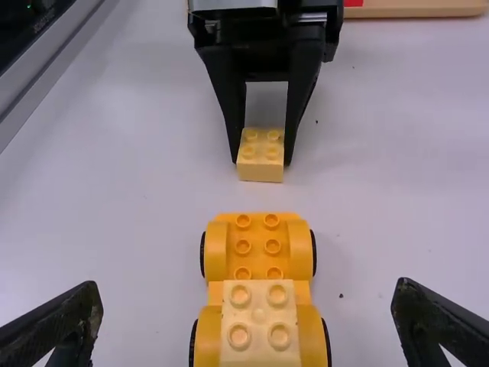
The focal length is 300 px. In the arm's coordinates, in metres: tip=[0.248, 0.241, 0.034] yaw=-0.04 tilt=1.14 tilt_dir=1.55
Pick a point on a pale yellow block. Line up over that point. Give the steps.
Pale yellow block: at (258, 321)
Where the gripper would land: (250, 325)
Gap right in the image ~ 0.004 m
Gap up in the image ~ 0.001 m
Image right, in the arm's axes = (cos(yaw), sin(yaw)) = (cos(-0.04), sin(-0.04)) = (0.999, -0.040)
Image up, in the arm's axes = (-sin(yaw), cos(yaw)) = (0.040, 0.999)
Move = gap right * image right + gap up * image up = 0.004 * (0.999, -0.040) + 0.001 * (0.040, 0.999) = (0.004, 0.001) m
New position = tip + move = (0.248, 0.241) + (0.004, 0.001) = (0.252, 0.242) m
Length of the move = sqrt(0.004**2 + 0.001**2) = 0.004 m
Lined up to begin with (within 0.02 m)? 0.004 < 0.02, so yes
